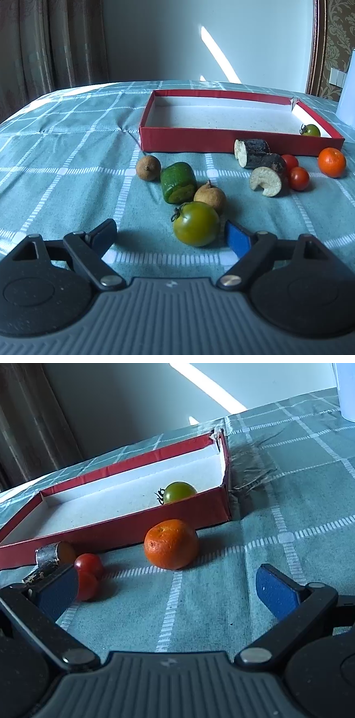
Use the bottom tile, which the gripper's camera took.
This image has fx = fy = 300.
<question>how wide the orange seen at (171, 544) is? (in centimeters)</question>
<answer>4.4 centimeters</answer>
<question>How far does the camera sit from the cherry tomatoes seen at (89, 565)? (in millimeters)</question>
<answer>254 millimeters</answer>
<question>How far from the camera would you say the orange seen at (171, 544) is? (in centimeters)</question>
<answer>22.8 centimeters</answer>
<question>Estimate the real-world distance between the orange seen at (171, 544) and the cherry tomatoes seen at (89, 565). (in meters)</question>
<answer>0.080 meters</answer>
